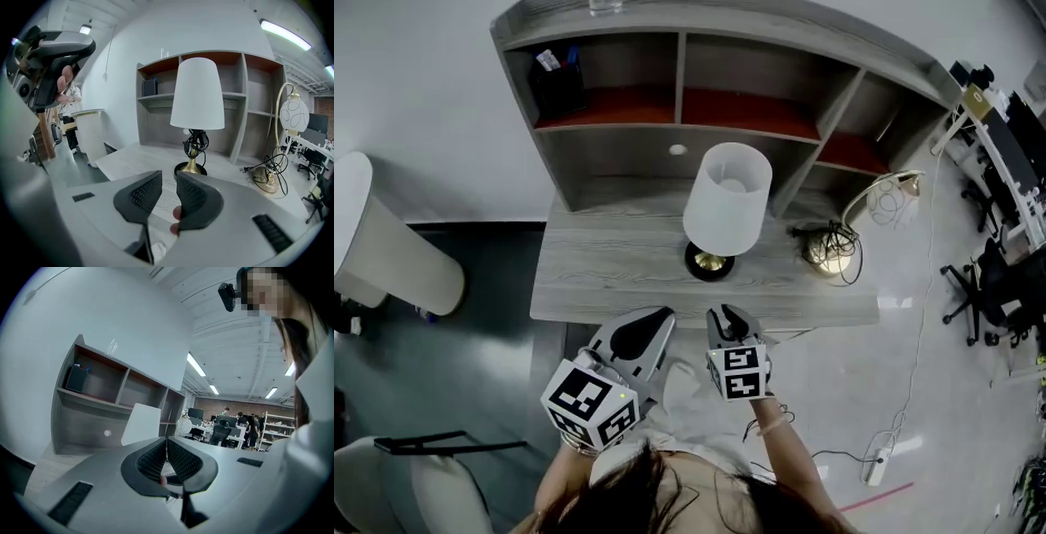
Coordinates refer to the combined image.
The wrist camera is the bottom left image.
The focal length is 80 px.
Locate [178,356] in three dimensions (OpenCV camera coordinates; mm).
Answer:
(127, -491, 826)

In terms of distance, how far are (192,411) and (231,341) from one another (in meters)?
2.47

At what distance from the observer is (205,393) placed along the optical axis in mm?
4570

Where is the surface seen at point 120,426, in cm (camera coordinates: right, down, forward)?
(-31.6, 18.1, 48.0)

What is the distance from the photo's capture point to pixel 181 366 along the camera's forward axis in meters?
0.88

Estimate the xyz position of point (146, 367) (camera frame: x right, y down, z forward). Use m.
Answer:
(-0.157, -0.255, 0.580)

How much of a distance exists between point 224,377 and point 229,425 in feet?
6.77

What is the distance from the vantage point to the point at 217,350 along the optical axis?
1.66 metres

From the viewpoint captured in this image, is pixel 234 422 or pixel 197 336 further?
pixel 234 422

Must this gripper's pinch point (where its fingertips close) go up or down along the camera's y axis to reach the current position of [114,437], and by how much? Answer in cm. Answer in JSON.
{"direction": "down", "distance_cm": 20.3}

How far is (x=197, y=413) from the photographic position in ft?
8.85

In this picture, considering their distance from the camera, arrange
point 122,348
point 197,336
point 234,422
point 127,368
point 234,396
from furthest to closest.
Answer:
point 234,396 → point 234,422 → point 197,336 → point 122,348 → point 127,368

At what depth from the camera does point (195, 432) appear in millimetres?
2668

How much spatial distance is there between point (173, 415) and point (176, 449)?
68.3 centimetres

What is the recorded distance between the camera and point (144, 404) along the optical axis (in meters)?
0.59

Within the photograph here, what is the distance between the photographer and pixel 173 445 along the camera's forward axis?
0.300 feet

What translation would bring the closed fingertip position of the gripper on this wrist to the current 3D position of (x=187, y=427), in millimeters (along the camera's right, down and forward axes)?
(144, 149, 443)

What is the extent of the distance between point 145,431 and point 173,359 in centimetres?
75.9

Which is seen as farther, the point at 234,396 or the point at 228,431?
the point at 234,396

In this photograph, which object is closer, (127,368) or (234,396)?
(127,368)

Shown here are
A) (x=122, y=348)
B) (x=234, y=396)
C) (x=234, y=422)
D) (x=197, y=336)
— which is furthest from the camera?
(x=234, y=396)

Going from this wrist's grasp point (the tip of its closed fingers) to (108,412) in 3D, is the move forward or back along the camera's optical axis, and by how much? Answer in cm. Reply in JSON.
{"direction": "forward", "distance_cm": 30.7}

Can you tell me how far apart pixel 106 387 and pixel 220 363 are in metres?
2.92

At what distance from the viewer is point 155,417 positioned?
0.932ft

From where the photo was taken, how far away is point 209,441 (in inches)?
61.25

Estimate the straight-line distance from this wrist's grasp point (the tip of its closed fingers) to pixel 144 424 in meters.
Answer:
0.18

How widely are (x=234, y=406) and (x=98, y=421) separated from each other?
235.80 inches
